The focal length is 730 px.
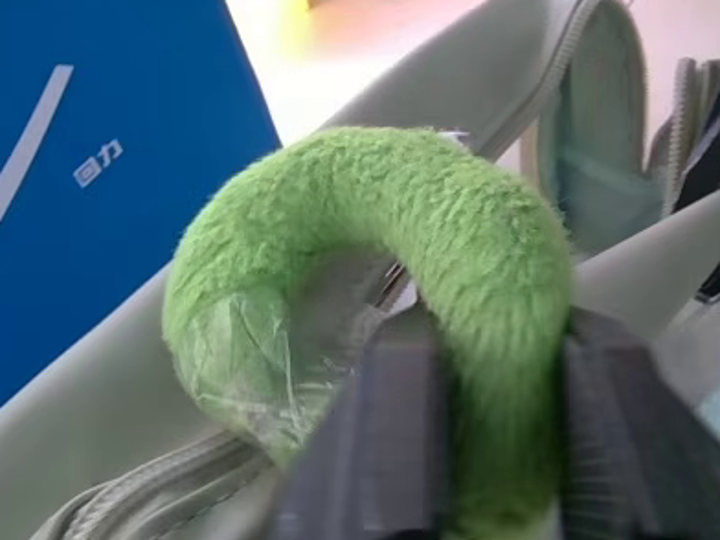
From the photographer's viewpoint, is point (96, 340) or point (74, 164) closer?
point (96, 340)

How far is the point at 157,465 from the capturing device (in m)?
0.103

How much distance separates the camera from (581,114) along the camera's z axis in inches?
7.21

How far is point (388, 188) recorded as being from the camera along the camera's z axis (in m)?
0.095

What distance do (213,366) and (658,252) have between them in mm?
73

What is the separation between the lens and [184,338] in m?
0.106

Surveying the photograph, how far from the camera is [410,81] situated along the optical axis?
0.157m

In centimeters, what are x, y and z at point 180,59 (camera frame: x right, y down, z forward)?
(-8.2, -9.8, 34.3)

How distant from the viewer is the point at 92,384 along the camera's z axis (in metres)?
0.121

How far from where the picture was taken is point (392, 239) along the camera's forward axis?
96mm

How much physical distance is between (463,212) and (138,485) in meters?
0.058

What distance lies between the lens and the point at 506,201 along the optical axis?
86 mm

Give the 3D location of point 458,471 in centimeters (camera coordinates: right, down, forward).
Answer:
(1.1, 2.3, 8.2)

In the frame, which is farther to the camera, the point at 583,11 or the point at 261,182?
the point at 583,11

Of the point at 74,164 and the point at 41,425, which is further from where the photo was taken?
the point at 74,164

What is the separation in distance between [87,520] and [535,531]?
0.196 feet

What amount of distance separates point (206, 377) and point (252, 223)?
2.3 cm
